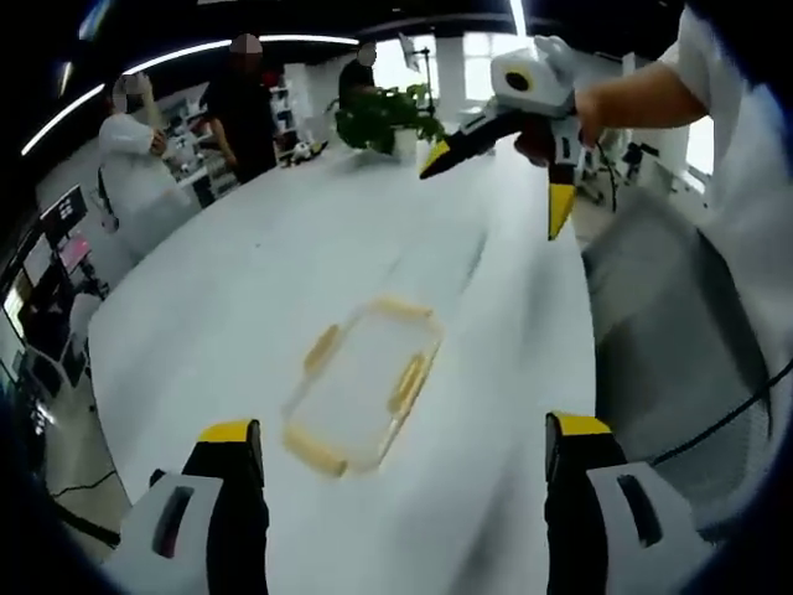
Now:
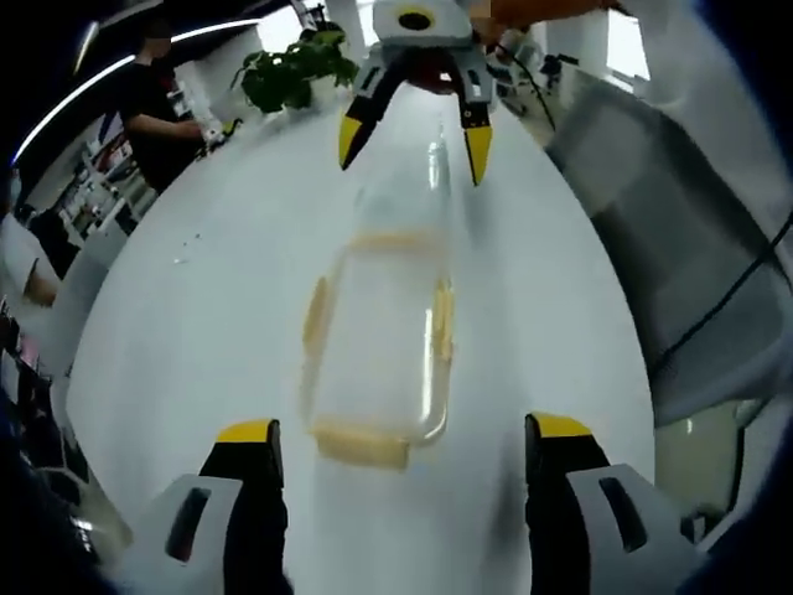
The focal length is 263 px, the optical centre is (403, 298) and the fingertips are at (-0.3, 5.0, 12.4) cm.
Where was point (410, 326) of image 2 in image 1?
[385, 382]
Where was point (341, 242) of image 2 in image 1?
[365, 299]
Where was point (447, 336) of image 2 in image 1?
[409, 398]
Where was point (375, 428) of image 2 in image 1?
[327, 444]
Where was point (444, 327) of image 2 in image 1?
[407, 392]
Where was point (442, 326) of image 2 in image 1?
[406, 390]
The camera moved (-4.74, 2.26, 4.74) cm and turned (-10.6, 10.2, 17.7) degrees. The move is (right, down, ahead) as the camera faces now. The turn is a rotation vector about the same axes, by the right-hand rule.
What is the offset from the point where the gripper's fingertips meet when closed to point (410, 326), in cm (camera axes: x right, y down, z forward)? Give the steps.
Match in image 1: (385, 382)
Lens distortion: small
Without the rotation = (385, 382) rotated by (10.6, -10.2, -17.7) degrees = (358, 341)
Parallax in x = 358 - 410 = -52 px
Pixels from centre = 358 - 403 = -45 px
Depth = (focal length · move right - pixels from centre · move ahead) / parallax = (263 · (-4.74) - (-45) · 4.74) / (-52) = (-1246.62 - (-213.3)) / (-52) = -1033.32 / (-52) = 19.9 cm
Right of the camera = (x - centre x) · depth / focal length = (410 - 403) · 19.9 / 263 = 0.5 cm
Down from the camera = (y - centre y) · depth / focal length = (326 - 298) · 19.9 / 263 = 2.1 cm
Offset = (right, down, depth) - fingertips = (0.5, 2.1, 19.9) - (-0.3, 5.0, 12.4) = (0.8, -2.9, 7.5) cm
Would closing now pinch that exact spot? no
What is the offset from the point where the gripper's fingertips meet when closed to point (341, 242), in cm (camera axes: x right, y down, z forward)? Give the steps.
Match in image 1: (365, 299)
Lens distortion: too large to triangulate
Depth ≈ 27.3 cm
Right of the camera ≈ -6.6 cm
Down from the camera ≈ -6.0 cm
Offset = (right, down, depth) - fingertips = (-6.6, -6.0, 27.3) - (-0.3, 5.0, 12.4) = (-6.3, -11.0, 14.9) cm
Would closing now pinch that exact spot? no
